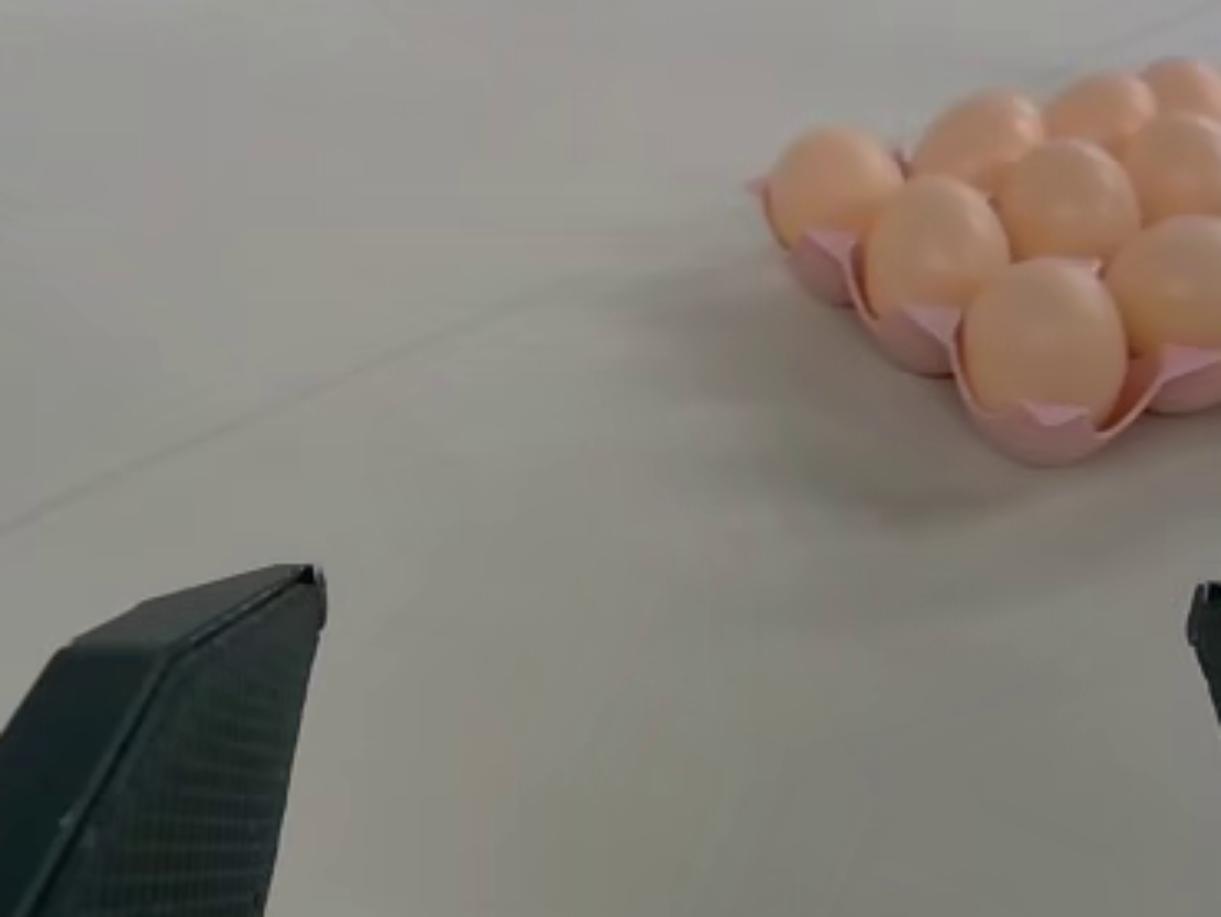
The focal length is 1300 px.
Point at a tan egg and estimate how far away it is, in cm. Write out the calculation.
Pixel: (1070, 202)
Edge pixels: (998, 201), (1136, 201)
Size in the image = 1136 - 998 = 138 px
True size ≈ 3.5 cm
Distance = focal length · true size / size in the image = 1300 · 3.5 / 138 = 33.0 cm
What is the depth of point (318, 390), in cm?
32.9
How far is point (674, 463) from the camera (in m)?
0.306
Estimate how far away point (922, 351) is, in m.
0.325
